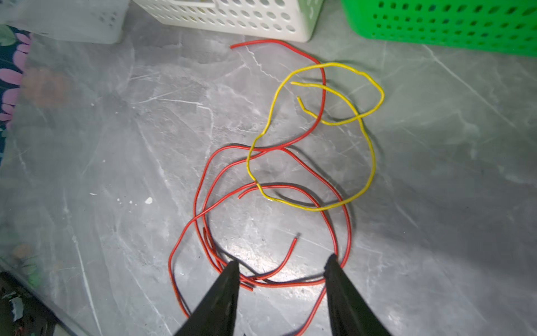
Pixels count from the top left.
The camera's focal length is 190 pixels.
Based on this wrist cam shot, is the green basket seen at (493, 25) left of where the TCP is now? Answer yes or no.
no
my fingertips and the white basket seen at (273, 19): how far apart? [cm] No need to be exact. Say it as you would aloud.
twenty centimetres
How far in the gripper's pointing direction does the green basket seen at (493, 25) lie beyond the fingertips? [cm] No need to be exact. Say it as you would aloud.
eight centimetres
